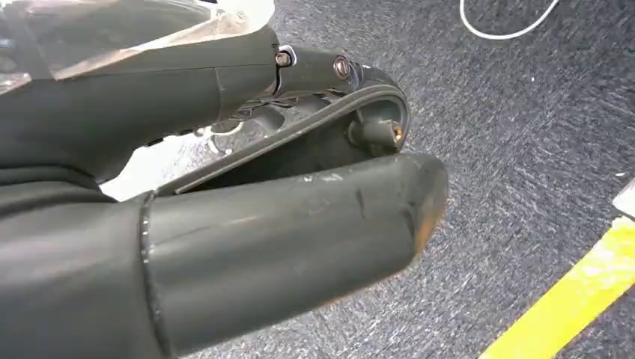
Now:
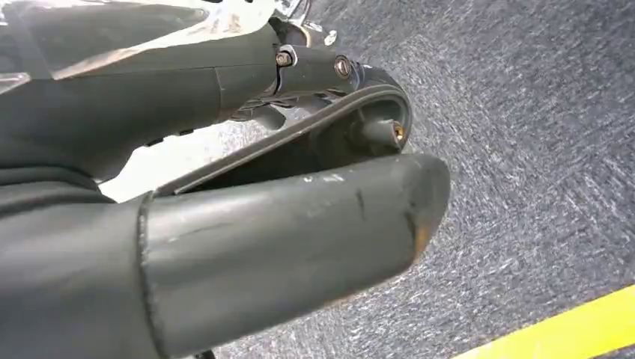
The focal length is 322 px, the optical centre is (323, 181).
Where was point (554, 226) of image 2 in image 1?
[495, 234]
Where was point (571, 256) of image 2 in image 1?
[516, 257]
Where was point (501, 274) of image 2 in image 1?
[464, 290]
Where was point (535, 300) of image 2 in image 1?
[500, 307]
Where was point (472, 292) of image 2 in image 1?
[445, 315]
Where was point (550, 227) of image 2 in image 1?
[493, 236]
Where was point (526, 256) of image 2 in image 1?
[480, 267]
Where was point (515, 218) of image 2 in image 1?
[462, 234]
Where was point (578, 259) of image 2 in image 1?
[523, 259]
